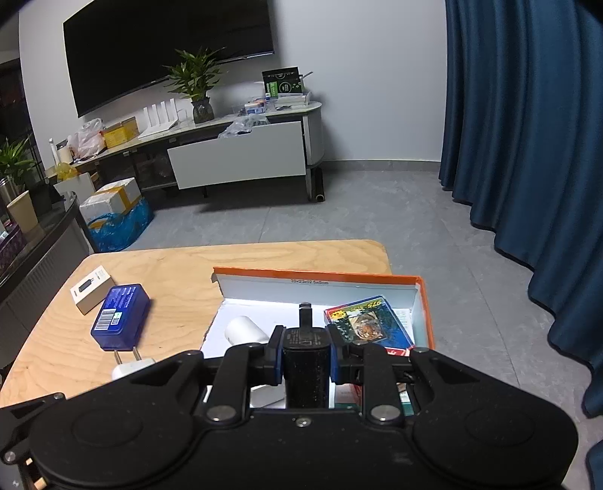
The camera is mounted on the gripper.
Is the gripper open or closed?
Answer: It looks closed or nearly closed.
What's the z-distance of the spot at 507,403 from the camera? Reply in plain English.
Answer: It's 5.0 centimeters away.
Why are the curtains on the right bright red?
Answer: The curtains on the right aren't red; they are dark blue.
Tell me if the spot @ 304,358 is beyond 5 centimeters from the camera.
Answer: yes
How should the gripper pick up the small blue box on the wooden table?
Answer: Grip it gently by two opposite sides so that the box isn't crushed, then lift it straight up.
Check whether the distance from the camera to the white tube @ 244,330 is below 20 centimeters.
Answer: no
